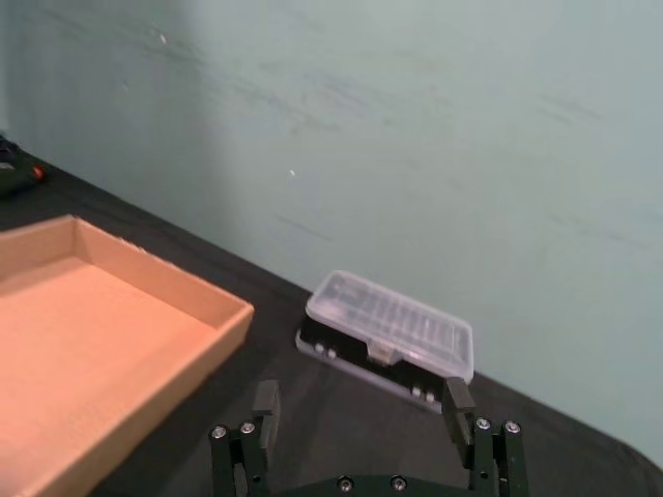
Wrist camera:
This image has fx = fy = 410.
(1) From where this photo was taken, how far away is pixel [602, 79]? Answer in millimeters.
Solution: 536 millimeters.
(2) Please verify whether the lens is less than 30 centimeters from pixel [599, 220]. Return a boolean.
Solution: False
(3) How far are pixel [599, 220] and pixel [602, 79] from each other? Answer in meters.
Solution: 0.192 meters.
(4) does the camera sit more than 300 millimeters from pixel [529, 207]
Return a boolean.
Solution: True
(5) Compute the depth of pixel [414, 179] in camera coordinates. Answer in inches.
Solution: 26.2 inches.
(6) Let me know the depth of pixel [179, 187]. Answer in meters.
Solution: 0.846 meters.
